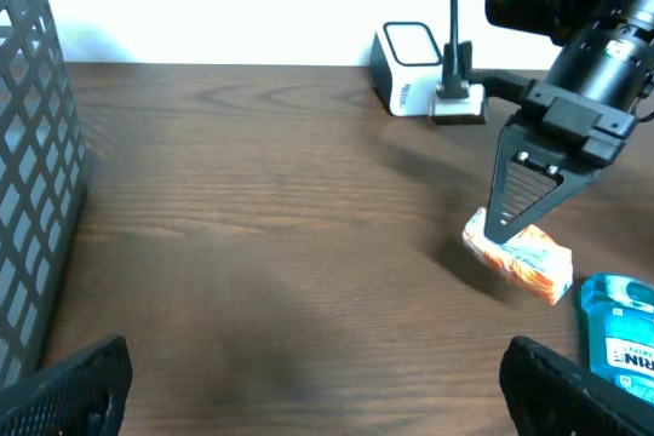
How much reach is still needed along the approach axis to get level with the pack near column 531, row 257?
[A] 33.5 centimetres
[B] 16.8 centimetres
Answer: [B]
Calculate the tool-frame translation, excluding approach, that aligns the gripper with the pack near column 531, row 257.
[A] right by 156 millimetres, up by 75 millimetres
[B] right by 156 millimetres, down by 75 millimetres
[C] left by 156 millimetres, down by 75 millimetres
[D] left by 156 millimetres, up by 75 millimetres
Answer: [B]
